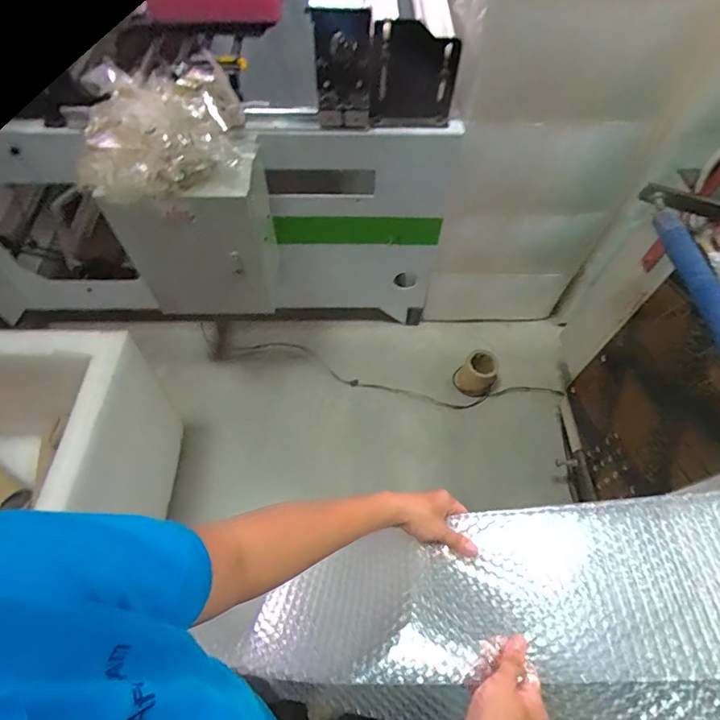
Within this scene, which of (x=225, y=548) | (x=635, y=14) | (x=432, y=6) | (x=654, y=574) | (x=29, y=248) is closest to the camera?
(x=225, y=548)

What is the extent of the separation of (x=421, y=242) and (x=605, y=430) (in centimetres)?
68.7

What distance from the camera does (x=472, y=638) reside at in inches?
19.06

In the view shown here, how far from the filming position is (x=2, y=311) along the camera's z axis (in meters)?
1.468

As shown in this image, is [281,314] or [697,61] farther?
[281,314]

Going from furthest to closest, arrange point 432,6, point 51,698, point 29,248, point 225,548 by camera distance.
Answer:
point 29,248 → point 432,6 → point 225,548 → point 51,698

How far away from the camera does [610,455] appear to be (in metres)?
1.073

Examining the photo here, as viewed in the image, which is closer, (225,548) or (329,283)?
(225,548)

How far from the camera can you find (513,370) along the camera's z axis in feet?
5.262

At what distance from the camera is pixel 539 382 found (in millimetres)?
1558

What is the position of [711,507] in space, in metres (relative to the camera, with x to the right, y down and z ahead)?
(0.384, 0.162, 0.496)

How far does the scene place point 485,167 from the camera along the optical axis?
43.23 inches

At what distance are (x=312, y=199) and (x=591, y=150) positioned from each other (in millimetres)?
692

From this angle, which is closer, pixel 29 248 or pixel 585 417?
pixel 585 417

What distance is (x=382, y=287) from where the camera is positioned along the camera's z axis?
4.751 ft

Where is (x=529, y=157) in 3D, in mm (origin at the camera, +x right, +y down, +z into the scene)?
(412, -492, 1102)

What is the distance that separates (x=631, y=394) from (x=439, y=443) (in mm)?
645

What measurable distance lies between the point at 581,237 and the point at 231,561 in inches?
51.48

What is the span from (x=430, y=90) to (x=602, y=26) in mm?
351

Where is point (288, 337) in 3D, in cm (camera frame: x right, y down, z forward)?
(-24.2, -7.8, 154.1)

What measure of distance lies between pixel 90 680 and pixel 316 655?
0.378 meters

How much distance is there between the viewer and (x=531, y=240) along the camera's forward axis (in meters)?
1.322

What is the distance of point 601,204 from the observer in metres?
1.220
